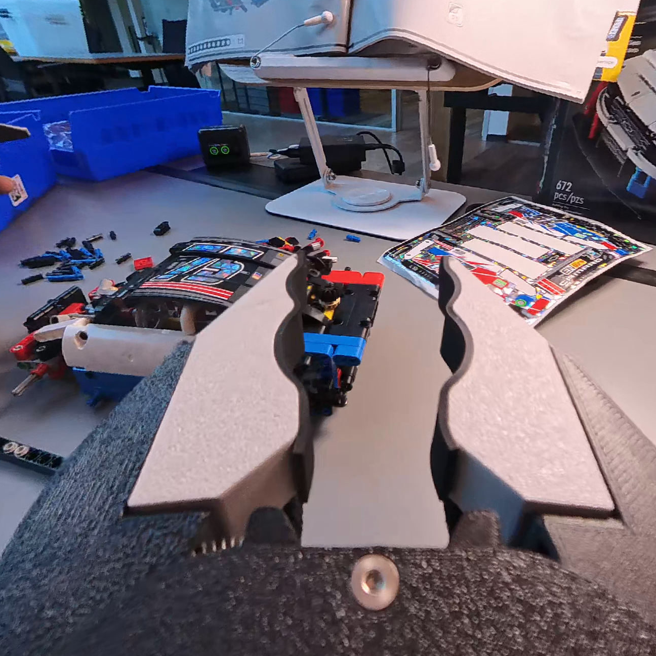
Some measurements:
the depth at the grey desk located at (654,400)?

Around 8.9 inches

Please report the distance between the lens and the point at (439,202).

Around 19.7 inches

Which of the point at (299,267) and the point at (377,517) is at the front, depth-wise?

The point at (299,267)

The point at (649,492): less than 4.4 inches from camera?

Yes

